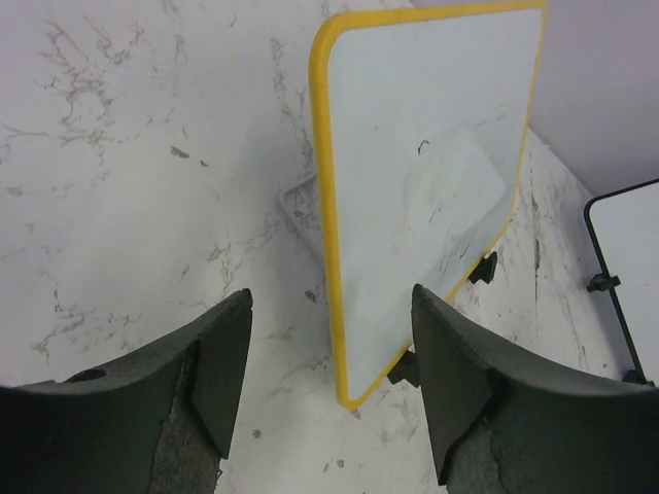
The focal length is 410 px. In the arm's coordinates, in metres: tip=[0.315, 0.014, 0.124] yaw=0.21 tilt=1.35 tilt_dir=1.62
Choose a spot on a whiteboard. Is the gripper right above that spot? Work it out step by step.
Whiteboard: pixel (427, 175)
Going straight down, the gripper lands at: (217, 346)
Error right in the image ≈ 0.079 m
Error up in the image ≈ 0.094 m
Image right, in the arm's axes = (cos(yaw), sin(yaw)) = (cos(0.21), sin(0.21)) = (0.978, 0.208)
Image up, in the arm's axes = (-sin(yaw), cos(yaw)) = (-0.208, 0.978)
Move = error right × image right + error up × image up = 0.079 × (0.978, 0.208) + 0.094 × (-0.208, 0.978) = (0.058, 0.108) m
New position = tip + move = (0.315, 0.014) + (0.058, 0.108) = (0.373, 0.122) m
Distance to move = √(0.058² + 0.108²) = 0.123 m
Lined up (within 0.02 m)? 0.123 ≥ 0.02, so no
